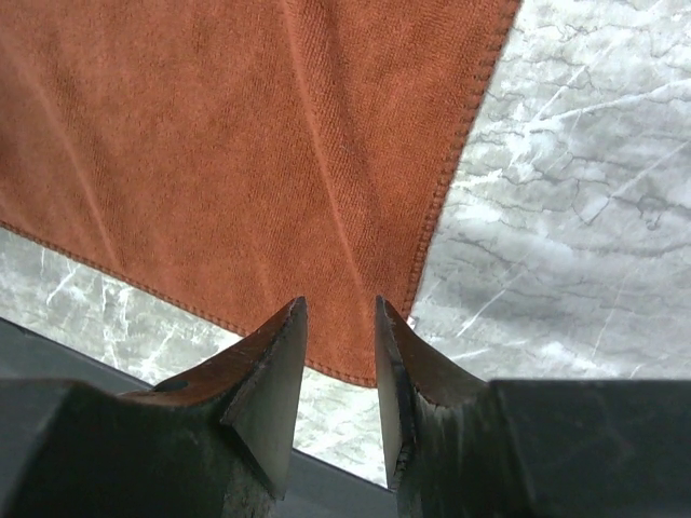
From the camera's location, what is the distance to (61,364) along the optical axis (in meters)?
0.280

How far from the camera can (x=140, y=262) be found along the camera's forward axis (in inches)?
8.70

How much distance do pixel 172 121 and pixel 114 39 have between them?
37 millimetres

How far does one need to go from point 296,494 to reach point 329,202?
201mm

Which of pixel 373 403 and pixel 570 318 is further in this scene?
pixel 373 403

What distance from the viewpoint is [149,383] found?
0.872ft

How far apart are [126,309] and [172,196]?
0.285 ft

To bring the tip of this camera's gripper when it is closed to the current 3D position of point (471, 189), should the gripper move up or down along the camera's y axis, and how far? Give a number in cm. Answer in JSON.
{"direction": "up", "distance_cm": 4.4}

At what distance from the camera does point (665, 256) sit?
6.10 inches

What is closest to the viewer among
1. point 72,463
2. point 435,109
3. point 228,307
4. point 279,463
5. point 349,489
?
point 72,463

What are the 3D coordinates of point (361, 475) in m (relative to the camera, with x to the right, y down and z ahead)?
(0.004, 0.129, 0.250)

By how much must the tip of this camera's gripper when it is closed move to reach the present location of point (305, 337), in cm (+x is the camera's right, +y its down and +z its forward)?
(-1.2, 1.0, 0.4)

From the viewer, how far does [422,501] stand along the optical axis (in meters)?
0.067

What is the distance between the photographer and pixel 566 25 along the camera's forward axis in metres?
0.134

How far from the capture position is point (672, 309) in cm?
16.2

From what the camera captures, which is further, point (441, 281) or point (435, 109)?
point (441, 281)

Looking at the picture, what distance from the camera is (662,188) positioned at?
14.6 cm

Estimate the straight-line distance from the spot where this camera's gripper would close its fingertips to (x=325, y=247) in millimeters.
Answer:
45

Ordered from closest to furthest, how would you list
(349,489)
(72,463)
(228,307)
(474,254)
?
(72,463)
(474,254)
(228,307)
(349,489)

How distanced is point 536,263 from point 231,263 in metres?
0.137

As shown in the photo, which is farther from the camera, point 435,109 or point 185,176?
point 185,176

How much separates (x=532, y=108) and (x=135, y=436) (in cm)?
15.0

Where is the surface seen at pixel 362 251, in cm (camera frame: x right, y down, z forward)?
(0.3, -0.2, 18.3)

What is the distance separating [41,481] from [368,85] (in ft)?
0.487

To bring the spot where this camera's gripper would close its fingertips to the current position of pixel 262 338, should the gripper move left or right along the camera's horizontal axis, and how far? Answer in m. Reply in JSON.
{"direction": "left", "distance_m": 0.017}

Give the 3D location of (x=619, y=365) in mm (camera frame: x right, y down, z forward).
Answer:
(112, 46, 178)

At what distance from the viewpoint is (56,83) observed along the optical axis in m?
0.184
